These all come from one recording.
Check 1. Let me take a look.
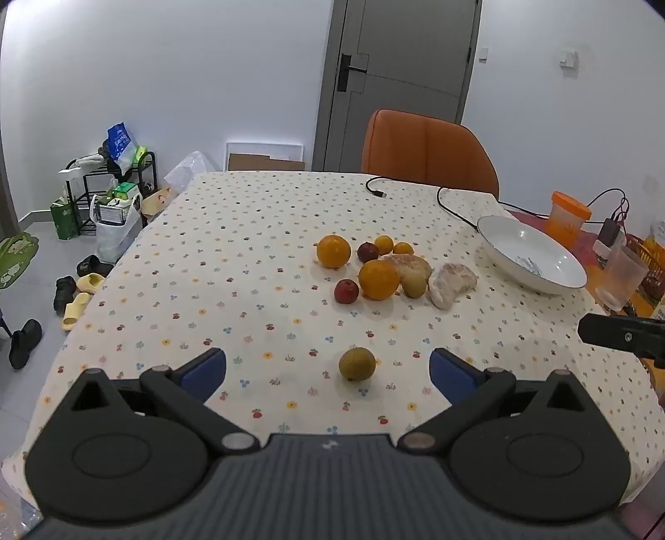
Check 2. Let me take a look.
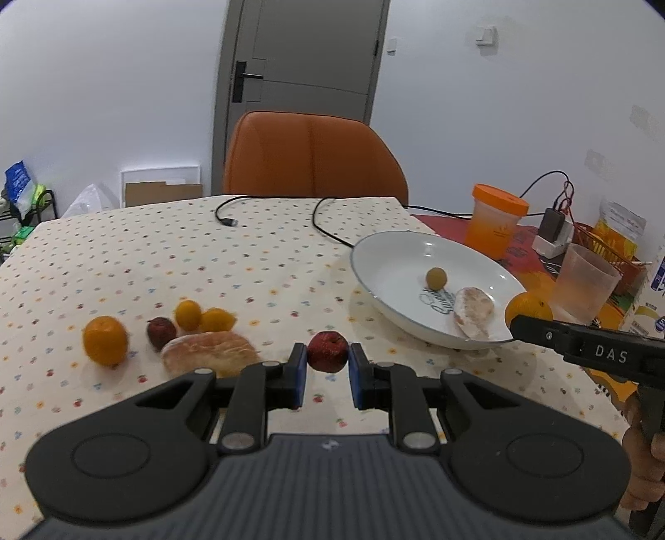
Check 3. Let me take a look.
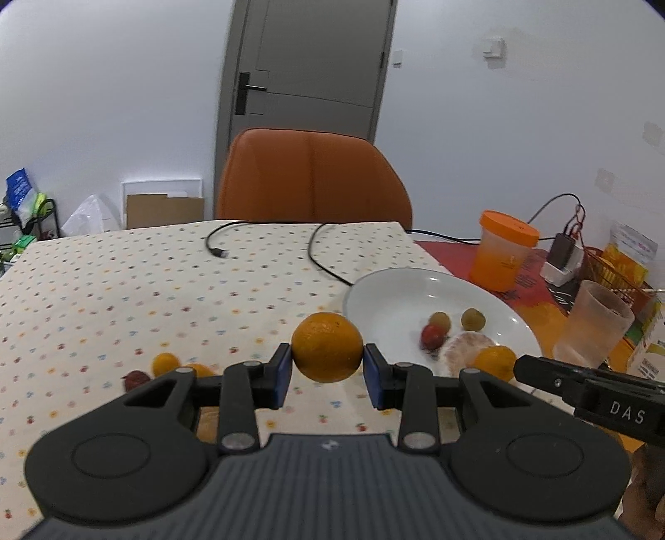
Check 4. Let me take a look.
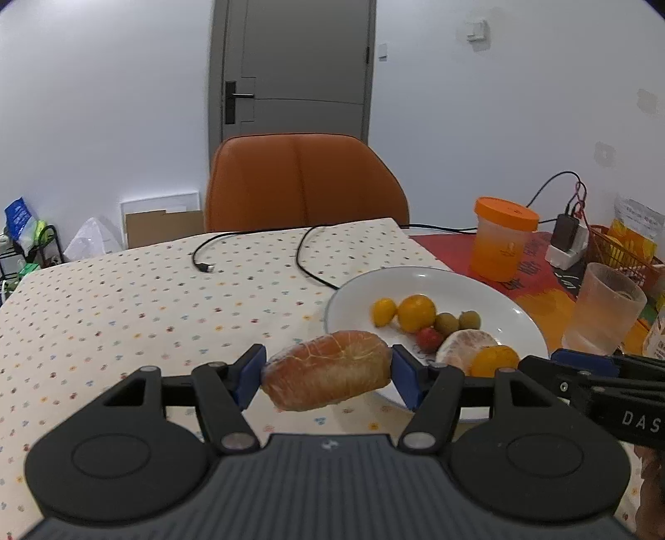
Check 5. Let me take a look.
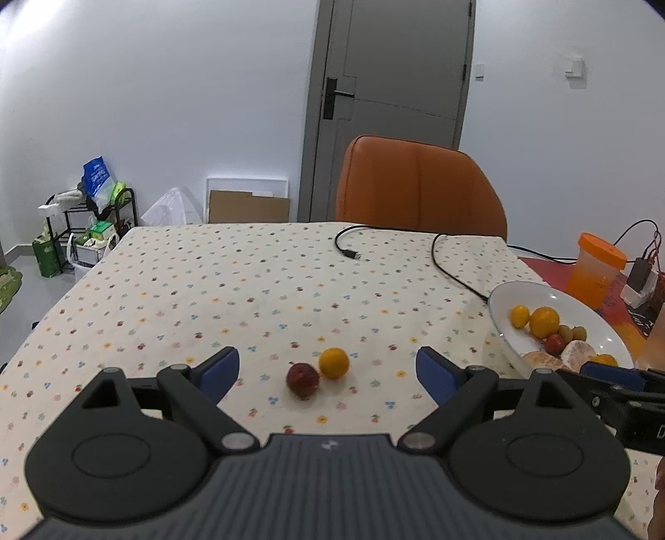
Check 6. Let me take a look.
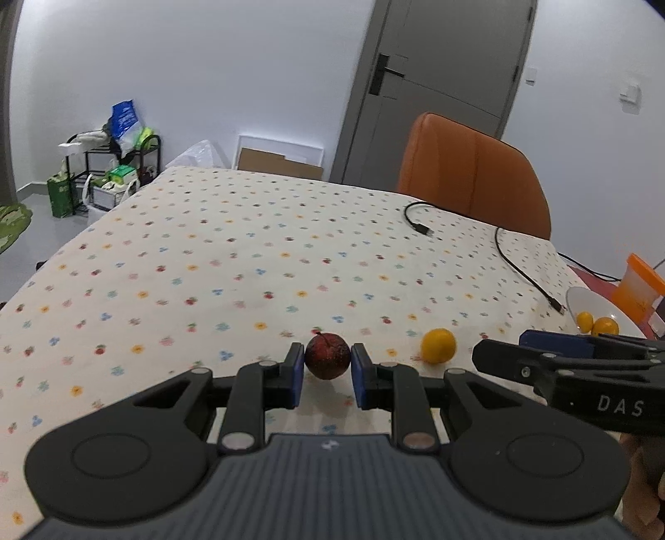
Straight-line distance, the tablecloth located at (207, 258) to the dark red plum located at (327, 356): 5.9 in.
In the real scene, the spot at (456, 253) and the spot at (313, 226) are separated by 6.9 in, point to point.
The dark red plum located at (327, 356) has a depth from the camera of 5.6 in.
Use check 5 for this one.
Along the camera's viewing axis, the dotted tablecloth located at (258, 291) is 13.0 in out.
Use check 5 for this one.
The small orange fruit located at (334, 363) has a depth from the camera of 9.0 in.
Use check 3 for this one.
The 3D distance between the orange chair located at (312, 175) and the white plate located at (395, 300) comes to 17.1 in.
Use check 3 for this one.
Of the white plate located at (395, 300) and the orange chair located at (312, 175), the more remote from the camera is the orange chair.
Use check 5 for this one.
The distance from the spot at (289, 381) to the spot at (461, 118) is 70.4 in.
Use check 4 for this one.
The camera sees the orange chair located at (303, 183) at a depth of 25.9 in.
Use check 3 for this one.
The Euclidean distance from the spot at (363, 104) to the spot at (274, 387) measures 69.8 in.
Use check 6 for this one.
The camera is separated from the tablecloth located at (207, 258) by 9.4 in.
